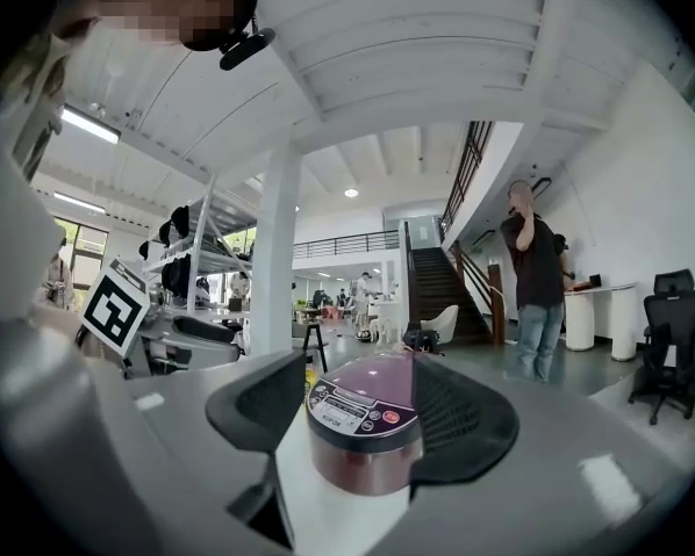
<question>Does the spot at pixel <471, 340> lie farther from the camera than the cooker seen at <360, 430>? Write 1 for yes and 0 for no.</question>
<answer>1</answer>
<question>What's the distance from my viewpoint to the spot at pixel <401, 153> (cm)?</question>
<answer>461.9 centimetres.</answer>
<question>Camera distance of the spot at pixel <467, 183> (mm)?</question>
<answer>2801 millimetres.</answer>
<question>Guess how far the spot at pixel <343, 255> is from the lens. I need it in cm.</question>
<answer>695.1 centimetres.</answer>
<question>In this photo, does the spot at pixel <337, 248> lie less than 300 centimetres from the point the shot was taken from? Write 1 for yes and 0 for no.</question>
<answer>0</answer>
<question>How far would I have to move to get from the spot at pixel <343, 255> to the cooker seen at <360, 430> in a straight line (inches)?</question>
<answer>269.4 inches.</answer>
